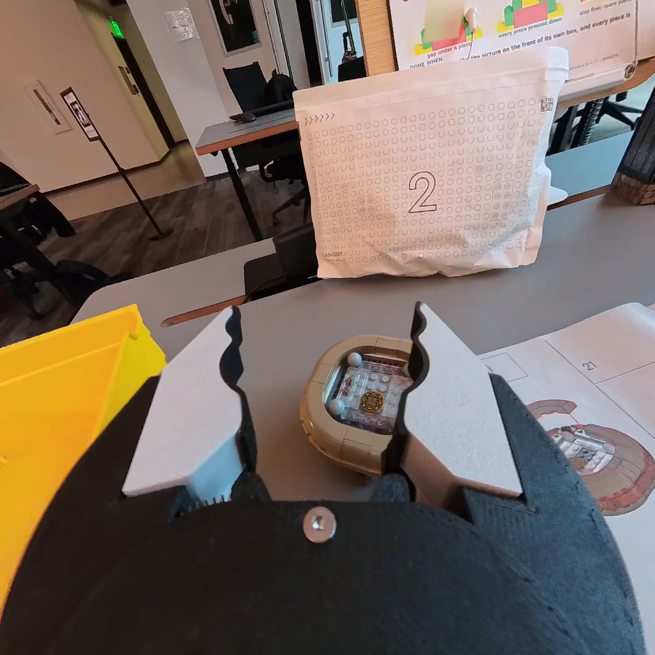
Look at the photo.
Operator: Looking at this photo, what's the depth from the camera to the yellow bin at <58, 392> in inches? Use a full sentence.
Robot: From where the picture was taken, the yellow bin at <58, 392> is about 9.3 in away.
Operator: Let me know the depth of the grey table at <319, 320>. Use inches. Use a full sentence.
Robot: From the lens, the grey table at <319, 320> is about 12.7 in away.
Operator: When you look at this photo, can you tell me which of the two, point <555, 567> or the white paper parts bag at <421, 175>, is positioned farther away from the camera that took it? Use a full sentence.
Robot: When point <555, 567> and the white paper parts bag at <421, 175> are compared by camera distance, the farther is the white paper parts bag at <421, 175>.
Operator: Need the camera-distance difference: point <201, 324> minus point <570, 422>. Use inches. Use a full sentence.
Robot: The depth of point <201, 324> exceeds that of point <570, 422> by 6.5 in.
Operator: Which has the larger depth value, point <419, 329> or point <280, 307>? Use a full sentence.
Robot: Comparing point <419, 329> with point <280, 307>, the object at greater depth is point <280, 307>.
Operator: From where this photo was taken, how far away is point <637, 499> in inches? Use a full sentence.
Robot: Seen from the camera, point <637, 499> lies at a depth of 6.2 in.
